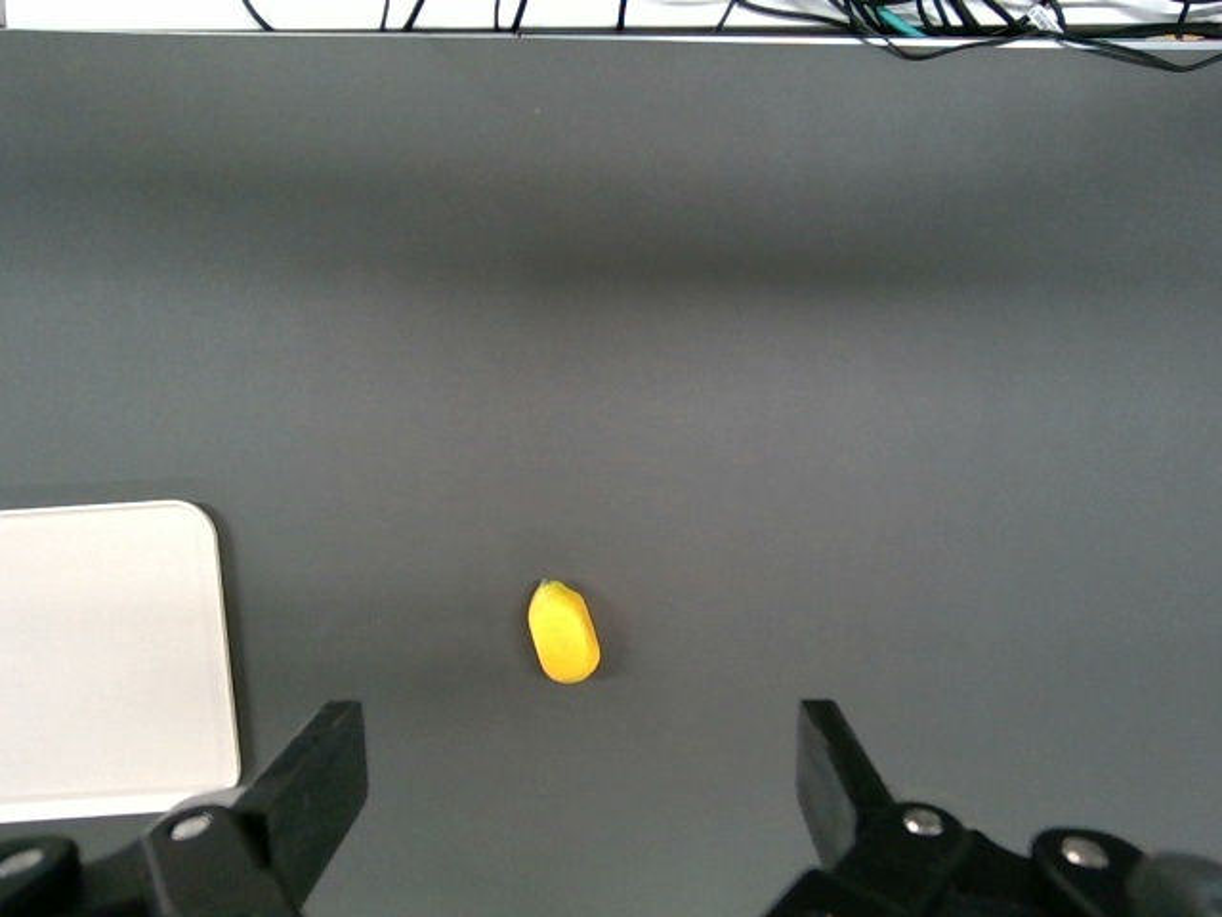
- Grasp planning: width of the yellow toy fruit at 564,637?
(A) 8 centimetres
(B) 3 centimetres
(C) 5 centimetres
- C
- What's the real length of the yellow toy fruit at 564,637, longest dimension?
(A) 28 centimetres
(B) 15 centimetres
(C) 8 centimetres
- C
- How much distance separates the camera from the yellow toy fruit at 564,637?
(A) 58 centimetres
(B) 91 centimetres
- A
